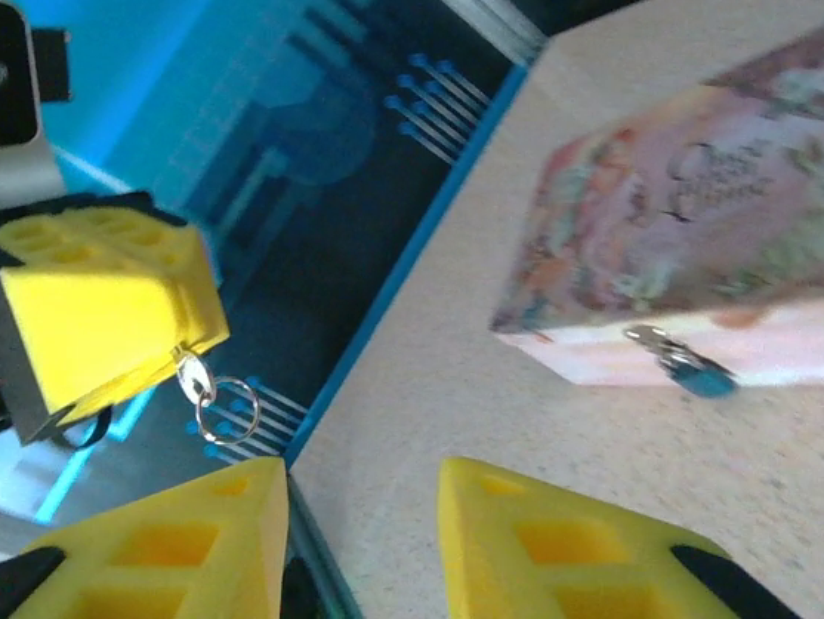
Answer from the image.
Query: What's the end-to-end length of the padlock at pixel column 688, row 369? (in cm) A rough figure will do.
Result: About 7 cm.
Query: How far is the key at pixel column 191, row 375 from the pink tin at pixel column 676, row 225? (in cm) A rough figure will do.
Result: About 30 cm.
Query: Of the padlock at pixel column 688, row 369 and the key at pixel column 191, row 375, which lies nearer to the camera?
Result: The key.
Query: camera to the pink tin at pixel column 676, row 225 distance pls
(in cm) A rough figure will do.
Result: About 33 cm.
